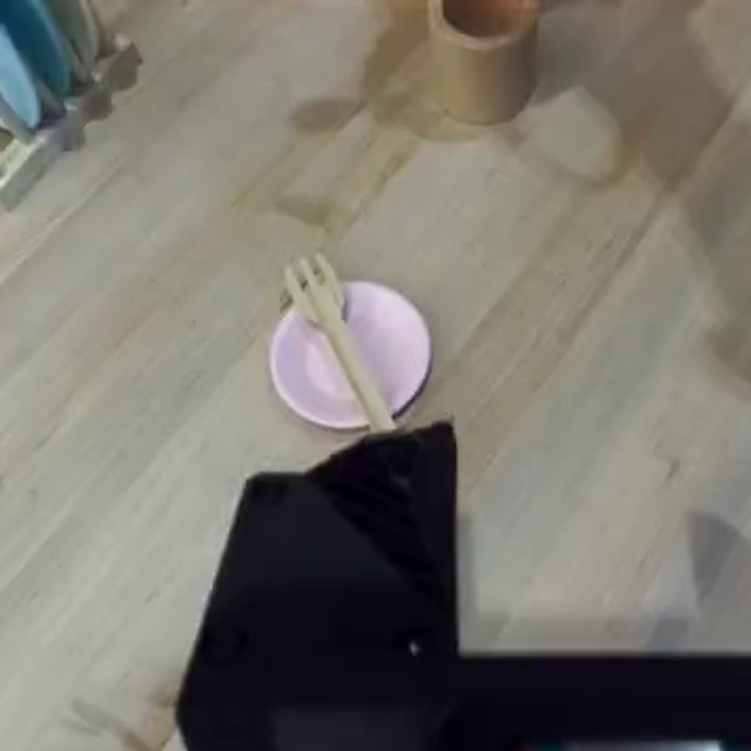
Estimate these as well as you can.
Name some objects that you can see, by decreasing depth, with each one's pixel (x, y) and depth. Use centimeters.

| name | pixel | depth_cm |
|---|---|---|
| wooden cup | [482, 51] | 39.5 |
| pink plate | [392, 337] | 38.6 |
| wooden fork | [312, 285] | 38.6 |

